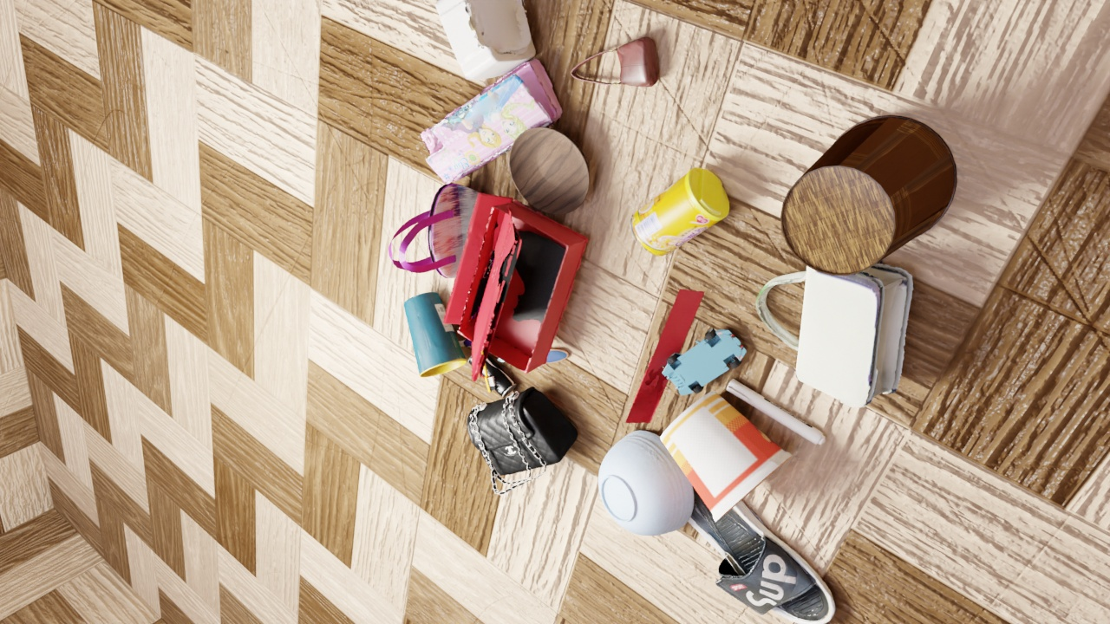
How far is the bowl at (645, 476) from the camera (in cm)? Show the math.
Opposite edges: (617, 441), (675, 530)
Actual size ≈ 14.9 cm
Apparent size = √((675 - 617)² + (530 - 441)²) = 106 px
Focal length ≈ 800 px
Depth = focal length × actual size / apparent size = 800 × 14.9 / 106 = 112.5 cm
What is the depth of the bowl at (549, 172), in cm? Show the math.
Opposite edges: (551, 128), (551, 217)
Actual size ≈ 11.6 cm
Apparent size = 217 - 128 = 89 px
Depth = focal length × actual size / apparent size = 800 × 11.6 / 89 = 104.3 cm
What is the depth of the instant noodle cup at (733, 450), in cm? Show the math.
Opposite edges: (684, 410), (753, 489)
Actual size ≈ 13.2 cm
Apparent size = √((753 - 684)² + (489 - 410)²) = 105 px
Depth = focal length × actual size / apparent size = 800 × 13.2 / 105 = 100.6 cm
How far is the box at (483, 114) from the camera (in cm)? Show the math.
Opposite edges: (426, 162), (551, 84)
Actual size ≈ 19.8 cm
Apparent size = √((551 - 426)² + (162 - 84)²) = 147 px
Depth = focal length × actual size / apparent size = 800 × 19.8 / 147 = 107.8 cm
